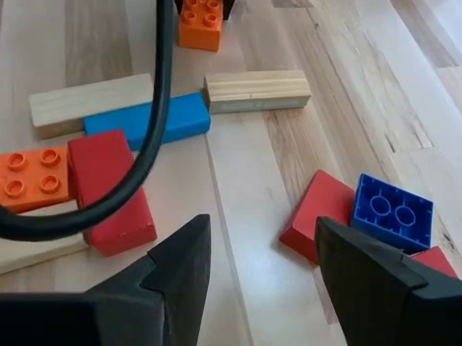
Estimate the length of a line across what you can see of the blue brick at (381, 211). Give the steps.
Physical span ≈ 4.8 cm
Endpoints: (354, 200), (431, 232)
Apparent span = √((431 − 354)² + (232 − 200)²) = 83 px
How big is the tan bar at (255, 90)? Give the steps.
Physical span ≈ 7.6 cm
Endpoints: (206, 94), (309, 87)
Apparent span = √((309 − 206)² + (94 − 87)²) = 103 px
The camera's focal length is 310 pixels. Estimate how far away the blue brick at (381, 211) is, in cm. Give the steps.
Depth = focal length × physical span ÷ apparent span = 310 × 4.8 ÷ 83 = 17.9 cm
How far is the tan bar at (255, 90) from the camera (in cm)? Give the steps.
Depth = focal length × physical span ÷ apparent span = 310 × 7.6 ÷ 103 = 22.9 cm
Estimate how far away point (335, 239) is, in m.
0.086
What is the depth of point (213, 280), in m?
0.174
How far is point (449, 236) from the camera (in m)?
0.209
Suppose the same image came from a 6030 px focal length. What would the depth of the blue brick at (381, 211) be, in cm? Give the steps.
Depth = focal length × physical span ÷ apparent span = 6030 × 4.8 ÷ 83 = 348.7 cm
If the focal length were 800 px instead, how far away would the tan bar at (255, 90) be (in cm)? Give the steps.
Depth = focal length × physical span ÷ apparent span = 800 × 7.6 ÷ 103 = 59.0 cm
